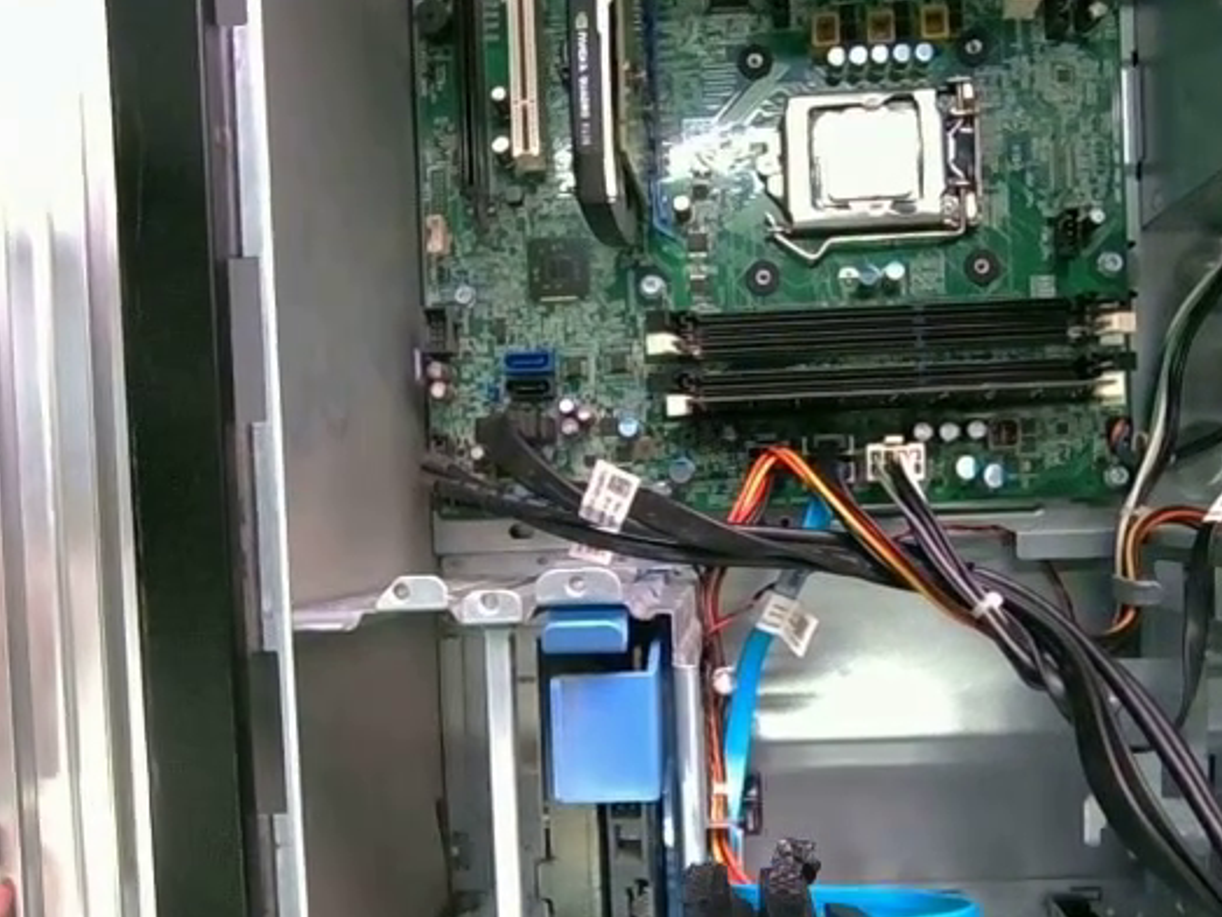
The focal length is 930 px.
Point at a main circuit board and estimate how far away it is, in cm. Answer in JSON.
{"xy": [745, 213], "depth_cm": 32.2}
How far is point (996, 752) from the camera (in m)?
0.341
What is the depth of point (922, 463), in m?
0.298
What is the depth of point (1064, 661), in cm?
25.7
